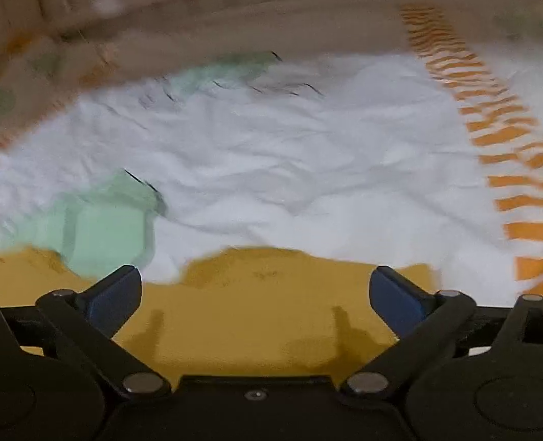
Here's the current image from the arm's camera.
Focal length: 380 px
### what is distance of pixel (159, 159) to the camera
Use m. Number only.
0.404

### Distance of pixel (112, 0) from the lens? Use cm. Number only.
91.5

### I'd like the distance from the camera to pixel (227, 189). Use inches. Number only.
12.2

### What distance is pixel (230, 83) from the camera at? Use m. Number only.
0.556

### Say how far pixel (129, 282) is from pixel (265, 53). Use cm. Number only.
67.9

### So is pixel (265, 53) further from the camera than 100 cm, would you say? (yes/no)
No

